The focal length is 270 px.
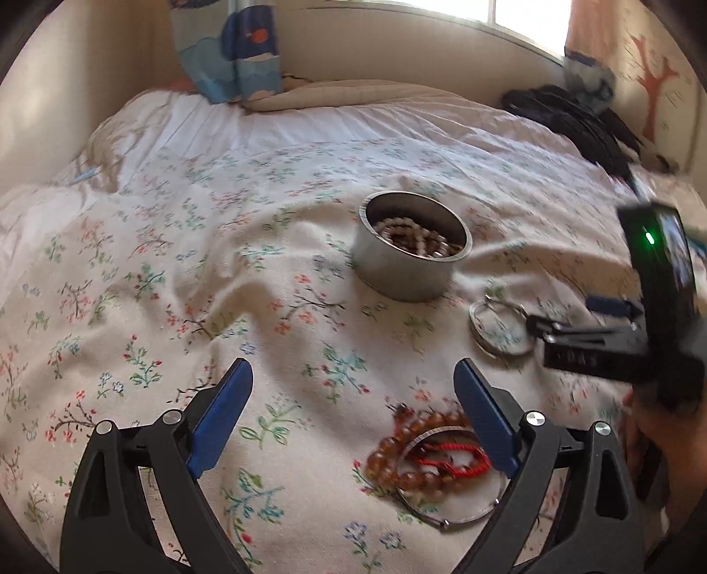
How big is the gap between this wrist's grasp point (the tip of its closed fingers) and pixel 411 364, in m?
0.06

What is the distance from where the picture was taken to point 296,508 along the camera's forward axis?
0.09m

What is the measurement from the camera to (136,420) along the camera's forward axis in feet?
0.40

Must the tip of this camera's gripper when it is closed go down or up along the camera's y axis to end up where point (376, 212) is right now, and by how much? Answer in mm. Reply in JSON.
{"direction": "up", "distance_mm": 105}

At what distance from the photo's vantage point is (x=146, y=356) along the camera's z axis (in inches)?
6.78

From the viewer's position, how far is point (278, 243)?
24.5 centimetres

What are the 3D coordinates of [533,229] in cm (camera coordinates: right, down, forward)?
(21.8, -7.0, 26.9)

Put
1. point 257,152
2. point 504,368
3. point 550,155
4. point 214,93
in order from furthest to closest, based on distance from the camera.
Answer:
point 214,93
point 550,155
point 257,152
point 504,368

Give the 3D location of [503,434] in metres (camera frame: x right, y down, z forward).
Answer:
(0.047, 0.045, 0.066)

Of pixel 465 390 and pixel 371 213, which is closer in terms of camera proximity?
pixel 465 390

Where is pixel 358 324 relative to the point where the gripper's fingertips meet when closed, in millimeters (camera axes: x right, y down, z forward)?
(5, -8, 63)

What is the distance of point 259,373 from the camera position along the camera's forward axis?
15.9cm

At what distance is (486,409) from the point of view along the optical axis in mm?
79

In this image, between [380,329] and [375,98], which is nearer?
[380,329]

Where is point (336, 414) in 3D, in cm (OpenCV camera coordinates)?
(-0.9, 7.3, 14.6)

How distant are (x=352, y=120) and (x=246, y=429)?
683 millimetres

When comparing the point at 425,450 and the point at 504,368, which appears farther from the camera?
the point at 504,368

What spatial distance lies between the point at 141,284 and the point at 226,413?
0.20m

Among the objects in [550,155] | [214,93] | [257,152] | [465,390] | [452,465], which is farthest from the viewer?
[214,93]

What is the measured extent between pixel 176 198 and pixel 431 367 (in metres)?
0.35

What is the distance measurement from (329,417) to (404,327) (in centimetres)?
8.7

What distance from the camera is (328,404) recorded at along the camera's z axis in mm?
149

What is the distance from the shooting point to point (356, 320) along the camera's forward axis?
19.5 centimetres

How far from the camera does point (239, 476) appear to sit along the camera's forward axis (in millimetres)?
96

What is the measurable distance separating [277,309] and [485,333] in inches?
6.20

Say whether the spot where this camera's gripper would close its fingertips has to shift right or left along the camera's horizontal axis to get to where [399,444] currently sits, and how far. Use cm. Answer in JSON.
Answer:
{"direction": "right", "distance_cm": 2.7}

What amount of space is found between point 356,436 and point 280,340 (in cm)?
7.7
